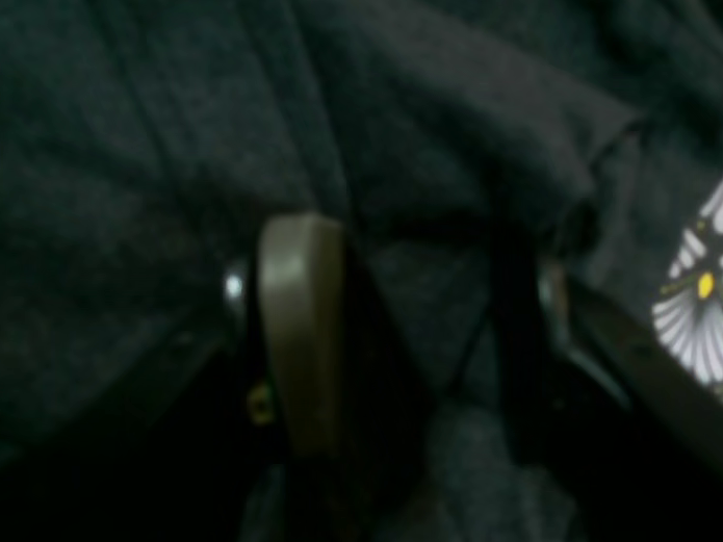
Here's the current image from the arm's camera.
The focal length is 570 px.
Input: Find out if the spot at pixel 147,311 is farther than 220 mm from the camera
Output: Nope
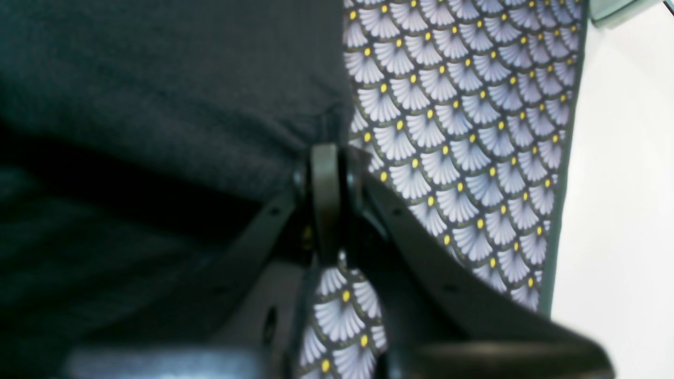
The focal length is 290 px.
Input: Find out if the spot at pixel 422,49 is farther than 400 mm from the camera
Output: Nope
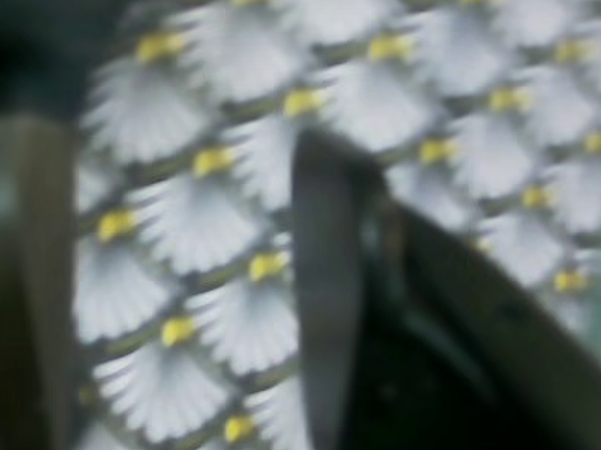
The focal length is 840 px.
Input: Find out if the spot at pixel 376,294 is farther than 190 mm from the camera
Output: Nope
